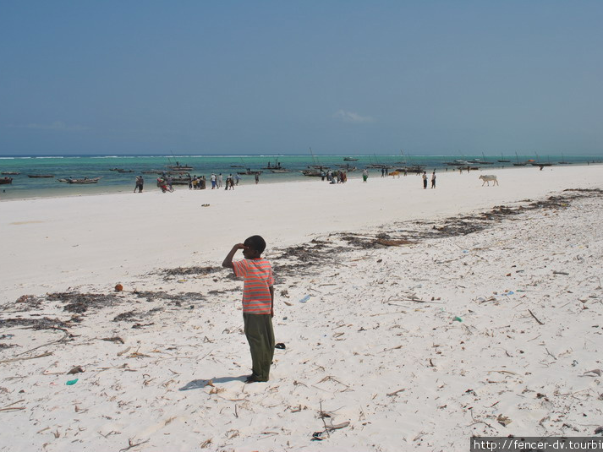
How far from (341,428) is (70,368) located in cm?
325

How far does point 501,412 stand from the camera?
3858mm

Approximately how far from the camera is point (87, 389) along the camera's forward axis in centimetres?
476

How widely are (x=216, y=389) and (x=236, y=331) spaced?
1.78m

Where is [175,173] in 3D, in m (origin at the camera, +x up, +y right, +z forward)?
(8.08, -19.45, 71.44)

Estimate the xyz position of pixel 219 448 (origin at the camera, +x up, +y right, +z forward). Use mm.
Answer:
(-1784, -658, 3714)

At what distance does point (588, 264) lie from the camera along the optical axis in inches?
311

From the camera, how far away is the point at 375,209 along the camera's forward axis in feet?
71.2

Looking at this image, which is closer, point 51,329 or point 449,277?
point 51,329

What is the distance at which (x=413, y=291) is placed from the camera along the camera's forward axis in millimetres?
7512

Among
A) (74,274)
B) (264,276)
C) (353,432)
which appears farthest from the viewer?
(74,274)

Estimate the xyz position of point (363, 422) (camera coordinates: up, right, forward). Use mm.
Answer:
(-1682, 529, 3978)

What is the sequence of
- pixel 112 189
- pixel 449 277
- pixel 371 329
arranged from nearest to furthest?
1. pixel 371 329
2. pixel 449 277
3. pixel 112 189

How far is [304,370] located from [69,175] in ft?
251

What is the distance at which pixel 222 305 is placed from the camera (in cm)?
762

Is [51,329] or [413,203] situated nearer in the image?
[51,329]

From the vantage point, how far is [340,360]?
5.25 meters

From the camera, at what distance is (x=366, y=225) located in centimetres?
1662

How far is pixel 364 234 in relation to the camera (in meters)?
14.3

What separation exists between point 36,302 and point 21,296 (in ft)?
2.41

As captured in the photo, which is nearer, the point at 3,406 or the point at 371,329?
the point at 3,406

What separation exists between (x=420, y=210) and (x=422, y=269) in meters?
12.6

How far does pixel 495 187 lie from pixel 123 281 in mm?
32148
